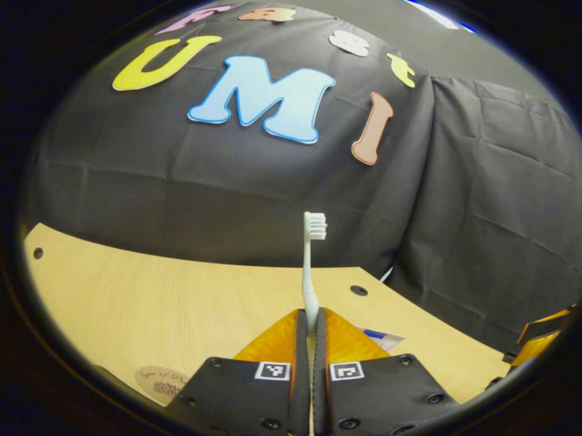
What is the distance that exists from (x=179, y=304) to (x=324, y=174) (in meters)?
0.564

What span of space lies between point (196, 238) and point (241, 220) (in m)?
0.152

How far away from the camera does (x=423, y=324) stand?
369 mm

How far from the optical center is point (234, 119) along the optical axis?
456 millimetres

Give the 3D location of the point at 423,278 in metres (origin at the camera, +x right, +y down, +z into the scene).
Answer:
(0.620, 0.324, 0.719)

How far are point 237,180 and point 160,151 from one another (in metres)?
0.250

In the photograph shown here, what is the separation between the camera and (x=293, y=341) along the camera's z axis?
0.084m

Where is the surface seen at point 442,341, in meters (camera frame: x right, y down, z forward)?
(0.391, 0.374, 0.288)

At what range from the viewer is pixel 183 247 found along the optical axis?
1.682 feet

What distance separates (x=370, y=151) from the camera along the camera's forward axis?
644 mm

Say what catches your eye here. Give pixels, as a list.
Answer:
- coaster (160, 380)
- toothbrush (309, 266)

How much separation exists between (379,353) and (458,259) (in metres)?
0.888

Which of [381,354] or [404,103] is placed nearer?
[381,354]

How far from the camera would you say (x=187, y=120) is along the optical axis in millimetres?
410

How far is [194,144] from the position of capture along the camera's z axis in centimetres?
44.3

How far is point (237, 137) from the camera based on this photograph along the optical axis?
47.3 cm

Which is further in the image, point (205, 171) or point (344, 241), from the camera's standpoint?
point (344, 241)

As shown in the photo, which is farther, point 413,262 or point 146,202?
point 413,262
